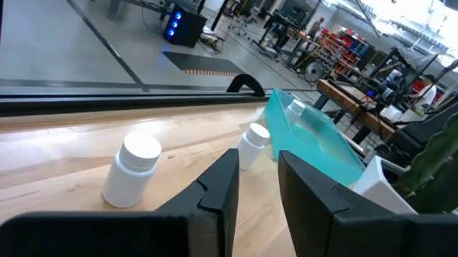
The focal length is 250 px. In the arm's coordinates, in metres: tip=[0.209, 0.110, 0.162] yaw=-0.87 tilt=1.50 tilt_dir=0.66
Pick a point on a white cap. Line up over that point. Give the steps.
White cap: pixel (141, 147)
Going straight down, the gripper lands: below the image
Error right in the image ≈ -0.061 m
Error up in the image ≈ 0.111 m
Image right, in the arm's axes = (cos(yaw), sin(yaw)) = (cos(-0.87), sin(-0.87)) = (0.645, -0.764)
Image up, in the arm's axes = (-sin(yaw), cos(yaw)) = (0.764, 0.645)
Move = error right × image right + error up × image up = -0.061 × (0.645, -0.764) + 0.111 × (0.764, 0.645) = (0.045, 0.118) m
New position = tip + move = (0.209, 0.110) + (0.045, 0.118) = (0.254, 0.228) m
Distance to move = √(0.045² + 0.118²) = 0.126 m
Lined up to begin with (within 0.02 m)? 0.126 ≥ 0.02, so no
